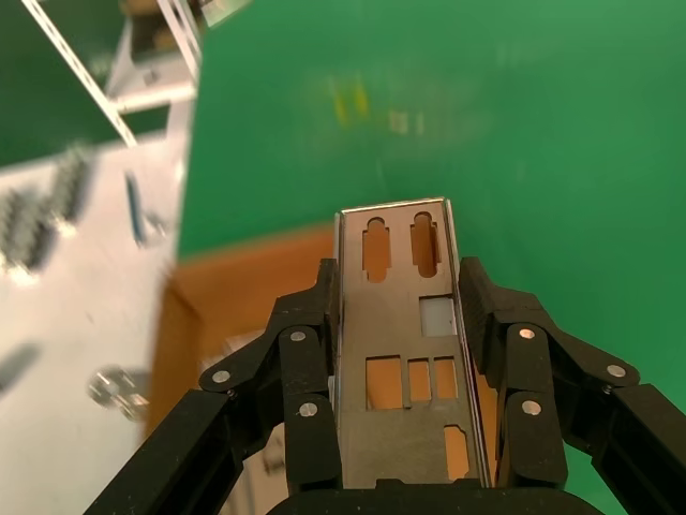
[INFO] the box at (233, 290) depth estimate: 32.6 cm.
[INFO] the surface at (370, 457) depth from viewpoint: 13.1 cm.
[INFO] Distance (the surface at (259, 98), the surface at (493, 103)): 24.4 cm.
